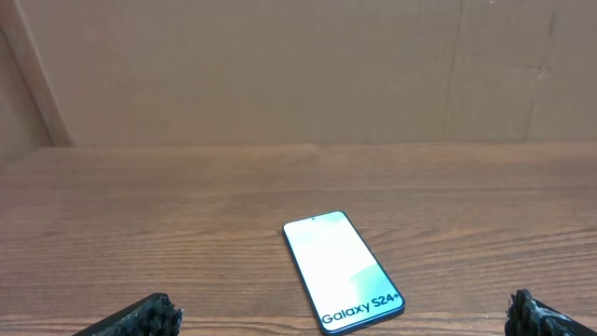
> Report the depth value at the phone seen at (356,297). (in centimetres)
Approx. 30.5 cm
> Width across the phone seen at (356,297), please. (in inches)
Approx. 2.9 in
